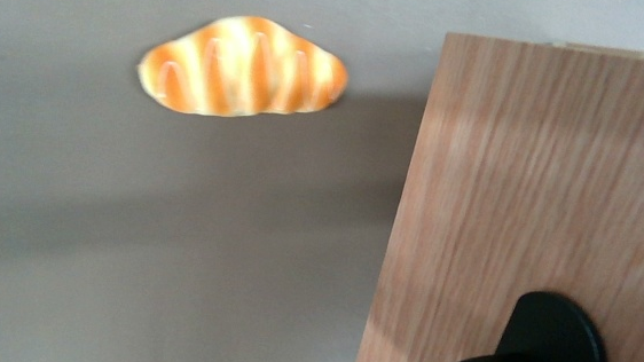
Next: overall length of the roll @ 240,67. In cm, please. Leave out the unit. 13.3
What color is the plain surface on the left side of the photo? Grey
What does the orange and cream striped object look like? A bread roll
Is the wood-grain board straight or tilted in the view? Tilted
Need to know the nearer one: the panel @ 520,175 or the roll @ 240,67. panel
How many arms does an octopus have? An octopus has eight arms.
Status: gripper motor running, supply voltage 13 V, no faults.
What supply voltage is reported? The supply voltage is reported as 13 V.
